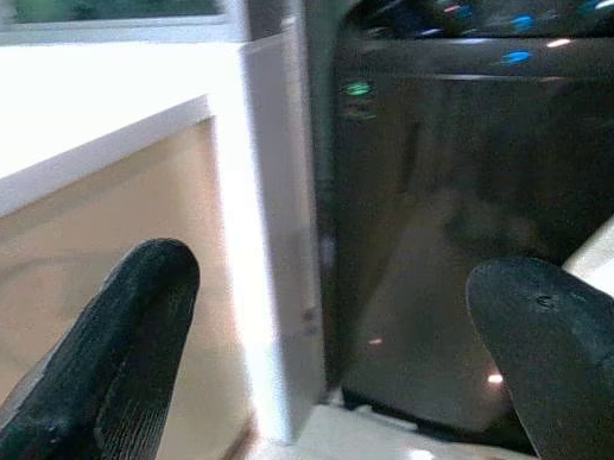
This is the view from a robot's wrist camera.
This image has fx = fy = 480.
Prompt: Find how much deeper the spot at pixel (134, 73) is than the spot at pixel (531, 309) in this image.
Response: 58.7 centimetres

Prompt: How far off is the spot at pixel (97, 200) from whoever took this picture?
Response: 51.7 centimetres

Prompt: Need to know if the spot at pixel (10, 259) is further from the camera than the spot at pixel (143, 309).
Response: Yes

Prompt: How far does the camera sit from the spot at pixel (48, 245)?
Response: 47.4 centimetres

Prompt: The spot at pixel (244, 339) — depth?
Response: 83.3 centimetres

Prompt: How much distance lies between the spot at pixel (134, 73) and the spot at pixel (10, 259), point to point?
Response: 33.4 centimetres

